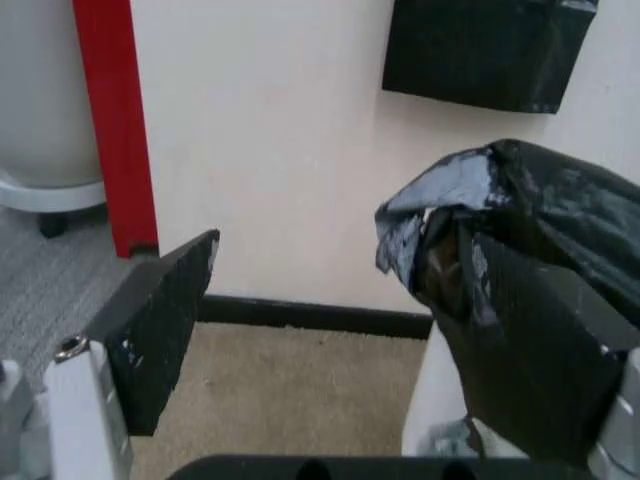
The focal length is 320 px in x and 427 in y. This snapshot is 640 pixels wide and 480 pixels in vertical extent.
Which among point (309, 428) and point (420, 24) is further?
point (309, 428)

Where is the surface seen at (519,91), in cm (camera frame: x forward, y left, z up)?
(50.4, -31.6, 18.0)

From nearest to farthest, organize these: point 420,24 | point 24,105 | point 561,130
1. point 420,24
2. point 561,130
3. point 24,105

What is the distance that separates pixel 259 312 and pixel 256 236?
0.464 ft

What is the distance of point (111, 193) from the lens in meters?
0.74

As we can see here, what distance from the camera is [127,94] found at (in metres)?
0.65

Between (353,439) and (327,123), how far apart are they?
1.367 feet

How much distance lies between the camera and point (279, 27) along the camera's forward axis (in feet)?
1.60

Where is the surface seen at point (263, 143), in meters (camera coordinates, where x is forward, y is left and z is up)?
(0.559, 0.095, 0.130)

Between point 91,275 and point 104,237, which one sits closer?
point 91,275

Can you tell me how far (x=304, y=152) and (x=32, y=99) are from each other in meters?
0.61

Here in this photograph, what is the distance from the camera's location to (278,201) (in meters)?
0.60

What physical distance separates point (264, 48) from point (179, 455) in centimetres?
49.3

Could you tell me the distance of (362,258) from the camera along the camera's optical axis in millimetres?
666

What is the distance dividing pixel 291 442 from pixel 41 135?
744 millimetres

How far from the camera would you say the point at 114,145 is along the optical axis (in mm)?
691

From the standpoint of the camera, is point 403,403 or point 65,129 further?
point 65,129

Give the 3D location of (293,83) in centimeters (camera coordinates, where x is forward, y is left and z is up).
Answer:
(52.1, 4.0, 19.4)

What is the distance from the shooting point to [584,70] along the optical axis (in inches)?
20.64

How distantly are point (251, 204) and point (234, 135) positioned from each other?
0.10 metres

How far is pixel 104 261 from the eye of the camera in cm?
78.4

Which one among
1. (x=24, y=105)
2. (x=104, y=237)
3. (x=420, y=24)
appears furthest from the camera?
(x=104, y=237)

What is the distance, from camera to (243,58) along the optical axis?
0.50 meters
